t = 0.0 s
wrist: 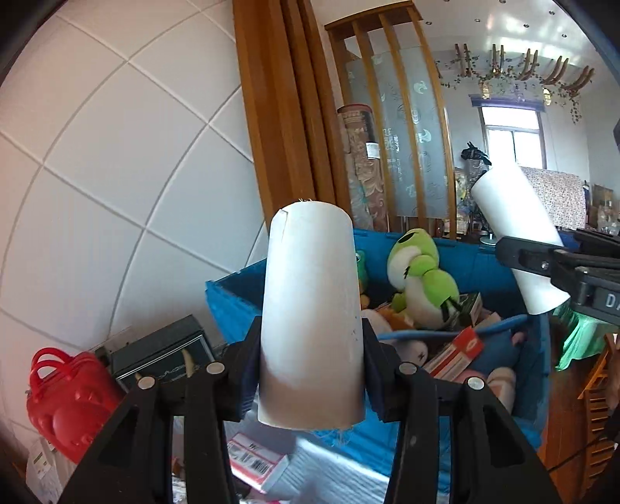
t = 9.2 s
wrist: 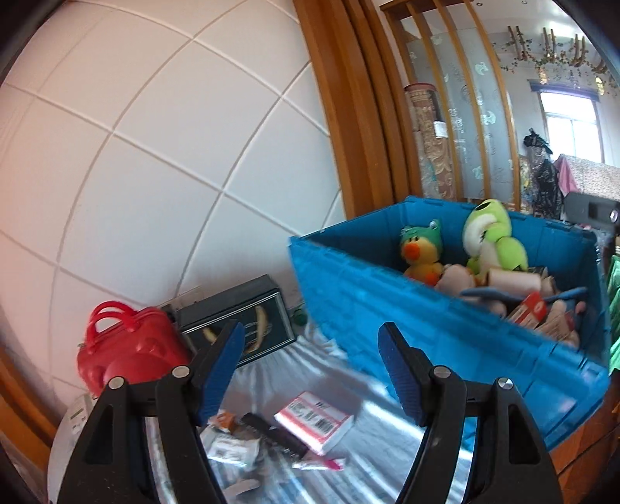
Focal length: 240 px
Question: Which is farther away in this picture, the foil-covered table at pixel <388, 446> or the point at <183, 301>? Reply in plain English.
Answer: The point at <183, 301>, by depth.

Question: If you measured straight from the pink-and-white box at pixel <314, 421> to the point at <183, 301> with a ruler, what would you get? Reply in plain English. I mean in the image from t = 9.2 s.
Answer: 0.535 m or so.

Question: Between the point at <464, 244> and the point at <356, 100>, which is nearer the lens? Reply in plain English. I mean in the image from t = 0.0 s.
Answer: The point at <464, 244>.

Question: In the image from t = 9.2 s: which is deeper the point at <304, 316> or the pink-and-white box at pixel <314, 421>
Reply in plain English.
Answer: The point at <304, 316> lies farther out.

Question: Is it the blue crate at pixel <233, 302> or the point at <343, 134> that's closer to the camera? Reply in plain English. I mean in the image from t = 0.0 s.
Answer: It looks like the blue crate at pixel <233, 302> is nearer.

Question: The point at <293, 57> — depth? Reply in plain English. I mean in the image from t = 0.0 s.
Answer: That's 0.750 m.

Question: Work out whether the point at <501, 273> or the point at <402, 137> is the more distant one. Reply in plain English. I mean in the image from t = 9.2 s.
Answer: I think the point at <402, 137>.

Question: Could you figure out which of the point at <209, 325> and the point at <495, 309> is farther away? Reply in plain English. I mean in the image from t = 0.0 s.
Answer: The more distant is the point at <209, 325>.

